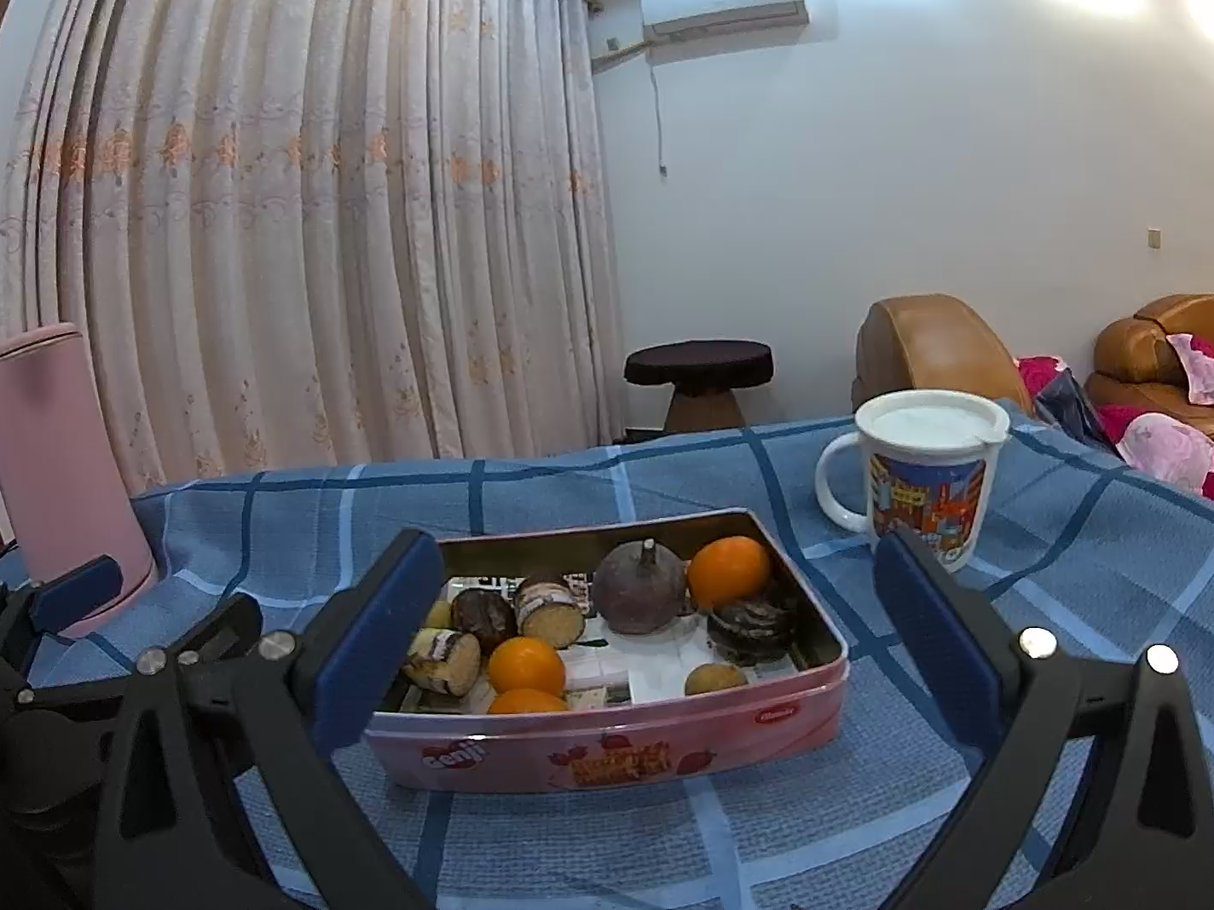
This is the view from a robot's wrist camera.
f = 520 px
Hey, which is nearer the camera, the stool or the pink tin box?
The pink tin box
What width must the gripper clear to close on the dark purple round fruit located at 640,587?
0.051 metres
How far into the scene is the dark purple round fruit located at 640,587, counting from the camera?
0.250 metres
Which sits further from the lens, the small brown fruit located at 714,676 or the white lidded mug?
The white lidded mug
